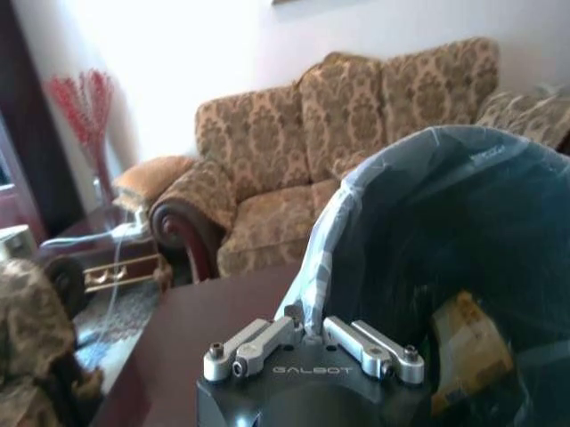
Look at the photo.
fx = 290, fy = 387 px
1. Find the depth of pixel (263, 122).
[a] 0.29 meters
[b] 0.55 meters
[c] 1.95 meters
[d] 1.03 meters
c
2. Need the camera-distance difference: pixel (98, 328) minus pixel (411, 307).
[a] 1.10 meters
[b] 1.60 meters
b
3. depth from camera for pixel (460, 20)
[a] 4.05 meters
[b] 2.09 meters
[c] 1.08 meters
b
4. distance camera pixel (315, 199)
[a] 2.66 meters
[b] 1.09 meters
[c] 4.15 meters
[d] 1.71 meters
d
5. As seen in the photo, which lies farther from the camera: pixel (101, 64) or pixel (48, 273)?
[a] pixel (101, 64)
[b] pixel (48, 273)
a
6. how far apart pixel (101, 64) and pixel (411, 307)
[a] 1.57 meters
[b] 2.55 meters
[c] 0.59 meters
[d] 0.96 meters
b
7. If you stretched a string from pixel (48, 273) straight to pixel (98, 328), how long would it be?
[a] 0.99 meters
[b] 1.82 meters
a
